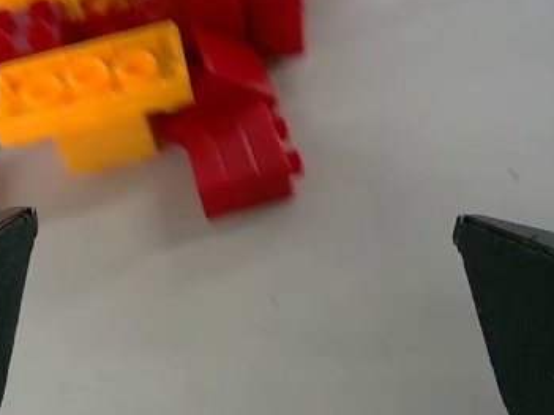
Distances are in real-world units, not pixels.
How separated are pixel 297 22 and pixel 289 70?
0.022 m

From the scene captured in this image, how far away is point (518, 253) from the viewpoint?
0.088m

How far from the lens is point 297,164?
183 millimetres

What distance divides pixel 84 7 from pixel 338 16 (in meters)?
0.098

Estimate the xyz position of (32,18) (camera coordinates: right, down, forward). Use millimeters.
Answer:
(-87, -67, 211)

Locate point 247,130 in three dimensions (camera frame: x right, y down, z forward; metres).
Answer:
(-0.009, -0.023, 0.183)

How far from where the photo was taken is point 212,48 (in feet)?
0.643

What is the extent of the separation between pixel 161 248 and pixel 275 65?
0.291ft

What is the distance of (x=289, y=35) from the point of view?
214 millimetres

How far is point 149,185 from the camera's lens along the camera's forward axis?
0.201 m

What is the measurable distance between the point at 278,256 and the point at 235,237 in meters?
0.015

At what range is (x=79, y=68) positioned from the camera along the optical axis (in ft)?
0.589

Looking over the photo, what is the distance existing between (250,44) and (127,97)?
0.057 metres

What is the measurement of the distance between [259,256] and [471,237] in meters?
0.081

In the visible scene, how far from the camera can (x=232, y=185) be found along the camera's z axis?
0.171 meters

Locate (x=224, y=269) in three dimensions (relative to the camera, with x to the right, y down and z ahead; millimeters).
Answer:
(-15, 17, 174)

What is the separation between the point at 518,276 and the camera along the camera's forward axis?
8.9 centimetres

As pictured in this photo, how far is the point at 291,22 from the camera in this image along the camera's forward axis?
0.211 metres
